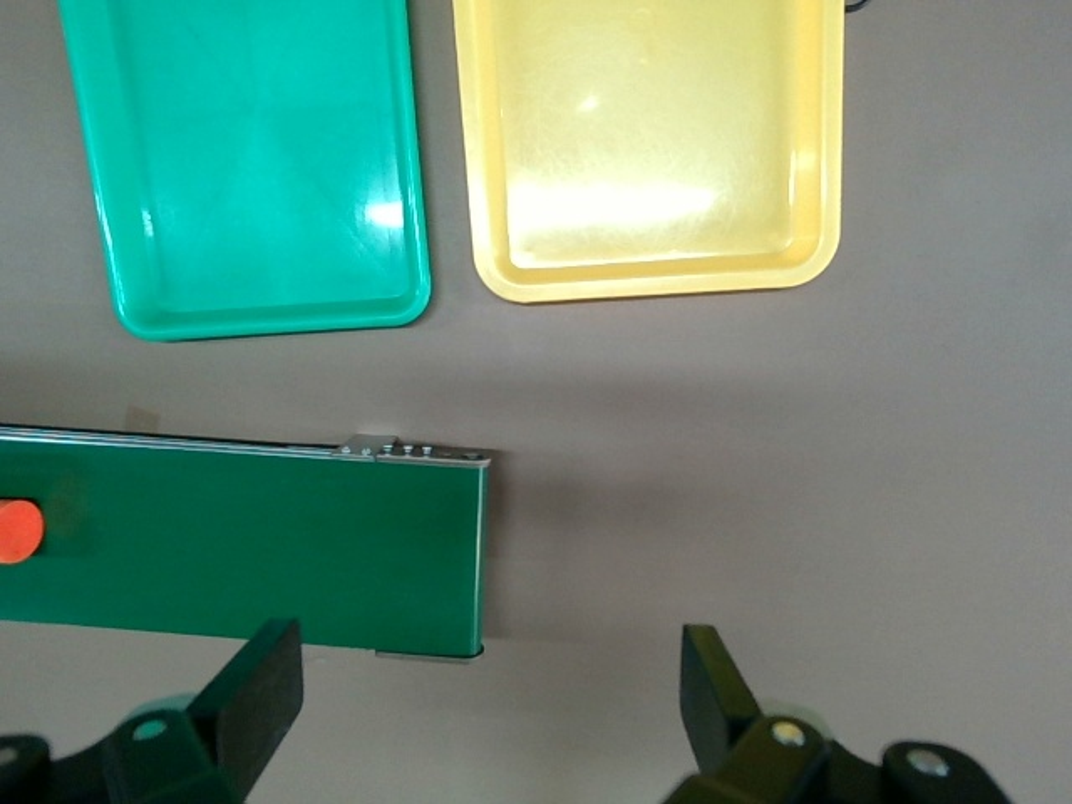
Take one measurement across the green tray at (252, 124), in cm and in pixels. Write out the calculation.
Real span ≈ 24.8 cm
Opposite edges: (91, 171), (417, 151)
Span in pixels = sqrt((417 - 91)^2 + (171 - 151)^2) = 327 px
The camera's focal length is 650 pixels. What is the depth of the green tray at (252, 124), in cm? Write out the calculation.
Depth = focal length * real span / span in pixels = 650 * 24.8 / 327 = 49.3 cm
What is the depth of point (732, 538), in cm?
53.1
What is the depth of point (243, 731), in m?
0.121
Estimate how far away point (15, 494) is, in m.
0.485
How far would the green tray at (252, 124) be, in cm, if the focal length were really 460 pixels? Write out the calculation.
Depth = focal length * real span / span in pixels = 460 * 24.8 / 327 = 34.9 cm
